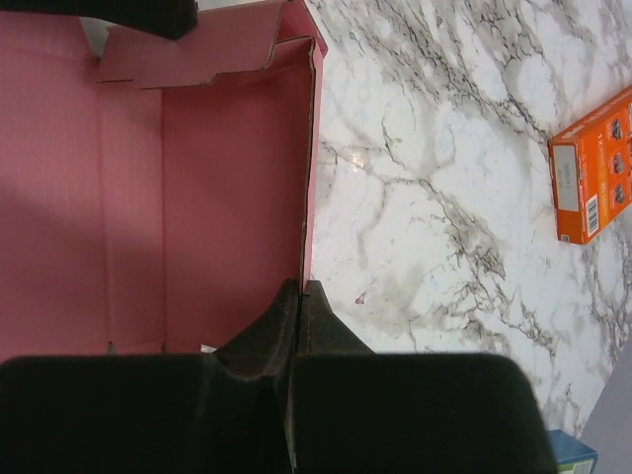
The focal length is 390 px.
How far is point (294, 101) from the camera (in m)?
0.133
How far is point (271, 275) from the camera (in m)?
0.148
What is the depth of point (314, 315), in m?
0.106
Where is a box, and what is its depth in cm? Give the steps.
Location: (591, 153)
Opposite edges: (590, 113), (590, 240)
Size in pixels = 240 - 113 = 127 px
True size ~ 11.4 cm
Distance = focal length * true size / size in pixels = 390 * 11.4 / 127 = 35.0 cm
